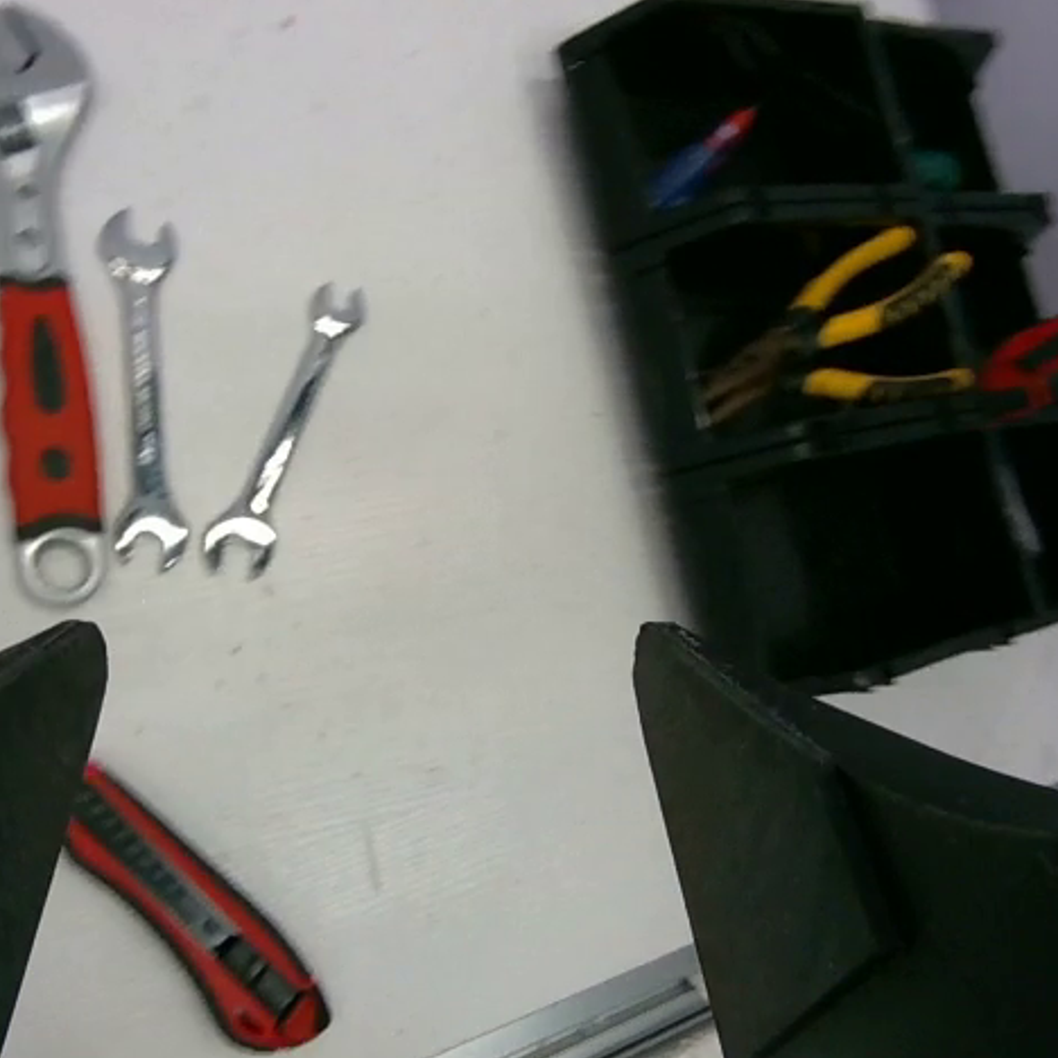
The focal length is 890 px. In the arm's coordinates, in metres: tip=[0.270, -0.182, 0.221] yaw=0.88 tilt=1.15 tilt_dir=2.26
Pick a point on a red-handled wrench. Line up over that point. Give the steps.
Red-handled wrench: pixel (12, 123)
Going straight down, the gripper lands at: (166, 699)
Error right in the image ≈ -0.079 m
Error up in the image ≈ 0.231 m
Image right, in the arm's axes = (cos(yaw), sin(yaw)) = (cos(0.88), sin(0.88)) = (0.637, 0.771)
Image up, in the arm's axes = (-sin(yaw), cos(yaw)) = (-0.771, 0.637)
Move = error right * image right + error up * image up = -0.079 * (0.637, 0.771) + 0.231 * (-0.771, 0.637) = (-0.228, 0.086) m
New position = tip + move = (0.270, -0.182) + (-0.228, 0.086) = (0.042, -0.096) m
Distance to move = sqrt((-0.228)^2 + 0.086^2) = 0.244 m
Already lined up (within 0.02 m)? 0.244 >= 0.02, so no
